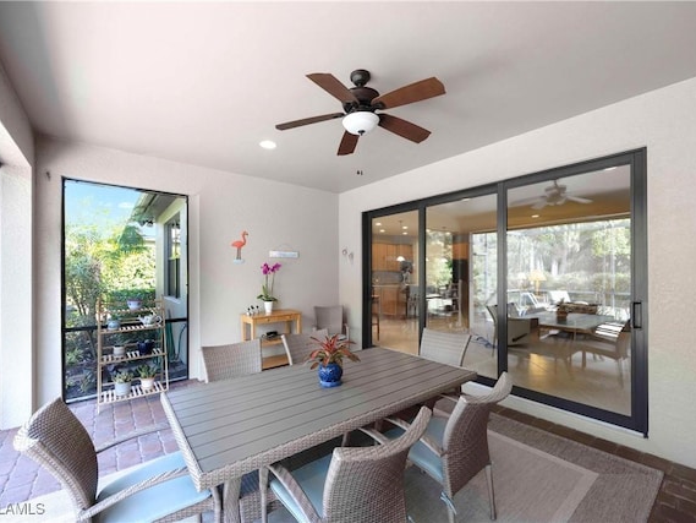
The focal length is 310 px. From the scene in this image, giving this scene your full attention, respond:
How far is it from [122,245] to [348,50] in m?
3.39

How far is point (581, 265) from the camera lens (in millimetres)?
2973

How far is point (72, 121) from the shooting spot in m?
2.91

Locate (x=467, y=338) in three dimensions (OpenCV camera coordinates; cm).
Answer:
(103, 66, 267)

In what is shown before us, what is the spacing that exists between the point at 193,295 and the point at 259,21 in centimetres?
335

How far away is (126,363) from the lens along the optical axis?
12.3 feet

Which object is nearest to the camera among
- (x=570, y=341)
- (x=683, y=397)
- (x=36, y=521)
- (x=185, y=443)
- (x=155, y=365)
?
(x=185, y=443)

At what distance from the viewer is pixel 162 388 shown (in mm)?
3643

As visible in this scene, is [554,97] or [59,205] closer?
[554,97]

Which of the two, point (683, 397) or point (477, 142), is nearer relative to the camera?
point (683, 397)

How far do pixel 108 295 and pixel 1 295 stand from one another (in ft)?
2.82

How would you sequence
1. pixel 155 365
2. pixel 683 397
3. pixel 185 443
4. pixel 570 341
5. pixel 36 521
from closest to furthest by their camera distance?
pixel 185 443 < pixel 36 521 < pixel 683 397 < pixel 570 341 < pixel 155 365

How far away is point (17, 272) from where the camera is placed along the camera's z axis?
291 cm

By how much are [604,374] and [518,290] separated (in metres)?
1.03

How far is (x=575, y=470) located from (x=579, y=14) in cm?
293

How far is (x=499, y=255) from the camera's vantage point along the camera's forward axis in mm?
3454

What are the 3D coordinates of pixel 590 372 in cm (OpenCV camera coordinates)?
(234, 107, 300)

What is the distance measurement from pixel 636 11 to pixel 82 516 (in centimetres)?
351

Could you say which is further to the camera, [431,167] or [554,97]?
[431,167]

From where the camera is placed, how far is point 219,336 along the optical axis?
429cm

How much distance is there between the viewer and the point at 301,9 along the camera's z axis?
1.64m

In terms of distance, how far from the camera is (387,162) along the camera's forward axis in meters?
4.01

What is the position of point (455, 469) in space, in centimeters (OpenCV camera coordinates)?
(55, 106, 159)
